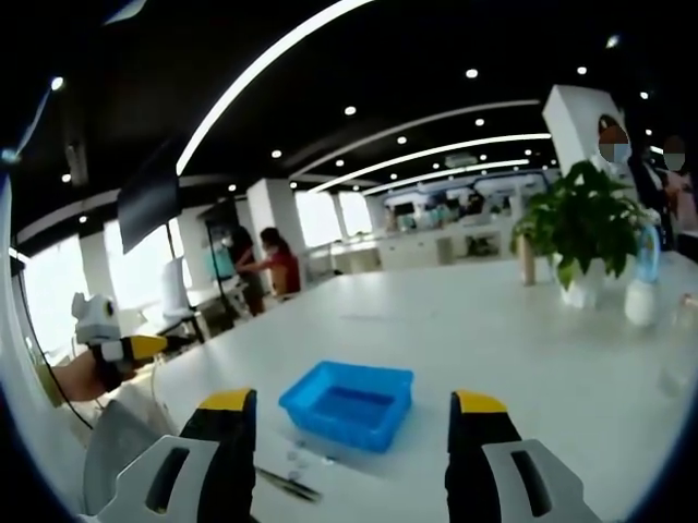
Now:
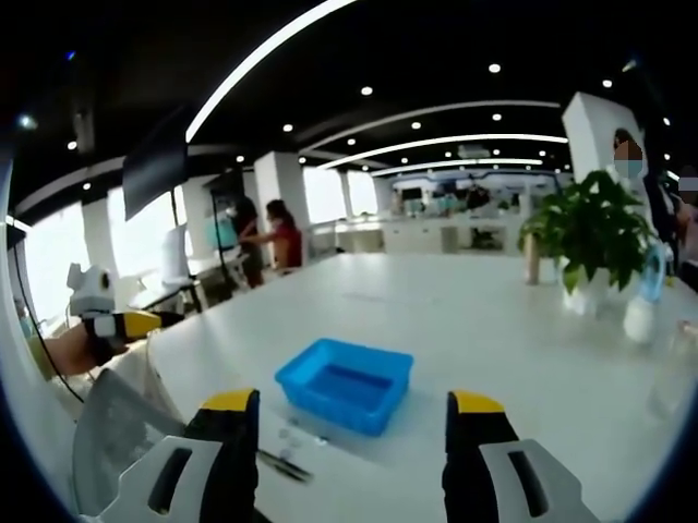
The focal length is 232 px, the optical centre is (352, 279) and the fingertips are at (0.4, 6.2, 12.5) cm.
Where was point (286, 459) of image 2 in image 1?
[295, 481]
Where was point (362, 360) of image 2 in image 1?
[364, 379]
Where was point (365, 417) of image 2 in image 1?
[369, 435]
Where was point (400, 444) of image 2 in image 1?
[405, 458]
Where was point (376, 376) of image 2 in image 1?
[378, 394]
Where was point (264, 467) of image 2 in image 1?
[273, 488]
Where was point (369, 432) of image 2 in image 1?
[373, 448]
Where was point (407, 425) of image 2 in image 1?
[411, 440]
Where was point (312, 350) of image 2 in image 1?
[314, 373]
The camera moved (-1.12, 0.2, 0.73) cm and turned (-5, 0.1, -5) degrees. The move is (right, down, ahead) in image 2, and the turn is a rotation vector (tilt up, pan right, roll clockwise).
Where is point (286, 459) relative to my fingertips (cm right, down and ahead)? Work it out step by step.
In image 1: (295, 481)
Lens distortion: too large to triangulate
Depth by eye ~ 20.9 cm
Right of the camera ~ -7.9 cm
Down from the camera ~ 21.9 cm
From the fingertips = (right, down, depth) - fingertips = (-7.9, 21.9, 20.9) - (0.4, 6.2, 12.5) = (-8.3, 15.7, 8.4) cm
Between the fingers? no
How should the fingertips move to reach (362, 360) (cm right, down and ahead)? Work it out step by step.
In image 1: (364, 379)
Lens distortion: small
Corrected for the turn = (364, 379) rotated by (5, -0.1, 5) degrees = (356, 356)
Parallax in x = 356 - 362 = -6 px, too small to triangulate
Depth by eye ~ 34.8 cm
Right of the camera ~ 1.6 cm
Down from the camera ~ 12.7 cm
From the fingertips = (right, down, depth) - fingertips = (1.6, 12.7, 34.8) - (0.4, 6.2, 12.5) = (1.2, 6.5, 22.3) cm
Between the fingers? no
